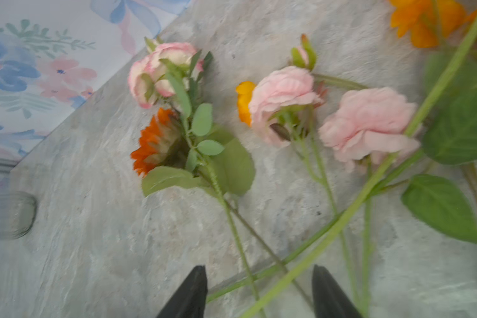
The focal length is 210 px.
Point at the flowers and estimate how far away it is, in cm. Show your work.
Pixel: (367, 122)
Edge pixels: (364, 89), (372, 164)
Apparent size = sqrt((372 - 364)^2 + (164 - 89)^2) = 75 px
Actual size: about 5.8 cm
Depth = focal length * actual size / apparent size = 210 * 5.8 / 75 = 16.2 cm
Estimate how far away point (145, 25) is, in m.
0.429
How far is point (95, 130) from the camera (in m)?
0.457
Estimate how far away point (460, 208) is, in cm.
13.5
